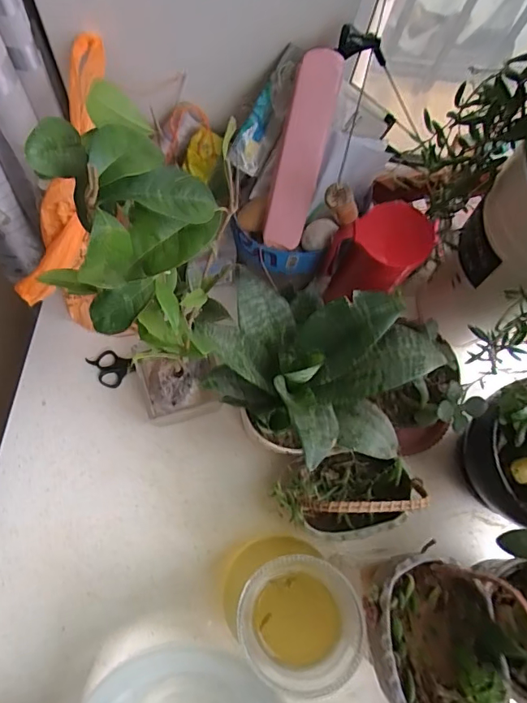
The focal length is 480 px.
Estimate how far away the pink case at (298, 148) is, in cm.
50.0
